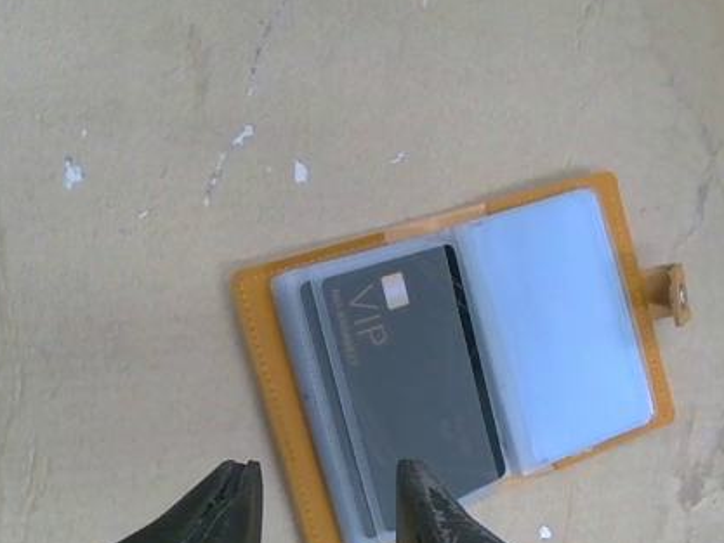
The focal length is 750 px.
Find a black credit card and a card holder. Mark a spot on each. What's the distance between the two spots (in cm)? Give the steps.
Black credit card: at (401, 337), depth ≈ 24.6 cm
Card holder: at (540, 311), depth ≈ 27.2 cm
Offset across the image ≈ 5.3 cm
Depth offset = 27.2 - 24.6 = 2.6 cm
Distance = √(offset across the image² + depth offset²) = √(5.3² + 2.6²) = 5.9 cm
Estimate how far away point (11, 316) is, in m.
0.210
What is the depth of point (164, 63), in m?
0.228
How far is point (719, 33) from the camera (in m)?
0.331
